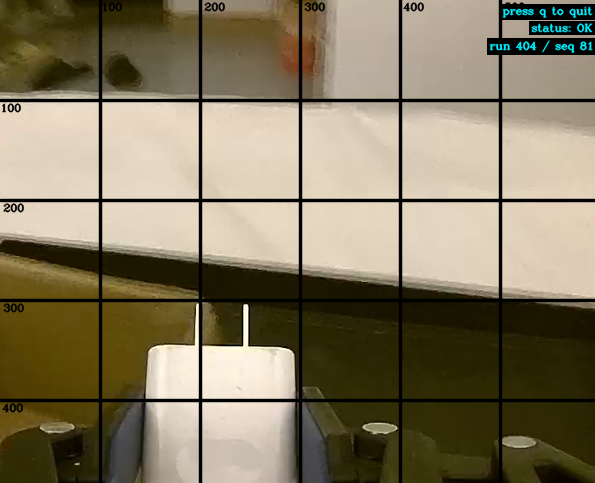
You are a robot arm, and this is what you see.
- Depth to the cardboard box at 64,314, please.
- From the lens, the cardboard box at 64,314 is about 10.1 inches away.
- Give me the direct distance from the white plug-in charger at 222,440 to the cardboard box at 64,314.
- A string stretched from the white plug-in charger at 222,440 to the cardboard box at 64,314 would measure 6.3 inches.
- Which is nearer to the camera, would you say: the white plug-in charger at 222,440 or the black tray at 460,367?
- From the camera's viewpoint, the closer of the white plug-in charger at 222,440 and the black tray at 460,367 is the white plug-in charger.
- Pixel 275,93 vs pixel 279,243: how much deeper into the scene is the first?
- The distance from the camera to pixel 275,93 exceeds that to pixel 279,243 by 61.7 inches.
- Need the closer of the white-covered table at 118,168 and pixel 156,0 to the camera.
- Comparing the white-covered table at 118,168 and pixel 156,0, the smaller distance from the camera belongs to the white-covered table at 118,168.
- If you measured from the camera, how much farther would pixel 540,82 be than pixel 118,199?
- The difference in camera distance, pixel 540,82 minus pixel 118,199, is 39.8 inches.
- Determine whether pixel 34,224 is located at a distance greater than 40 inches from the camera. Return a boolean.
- false
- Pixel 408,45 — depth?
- In camera coordinates, pixel 408,45 has a depth of 59.9 inches.
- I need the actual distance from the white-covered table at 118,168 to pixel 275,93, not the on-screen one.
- Going straight from the white-covered table at 118,168 to pixel 275,93 covers 60.2 inches.
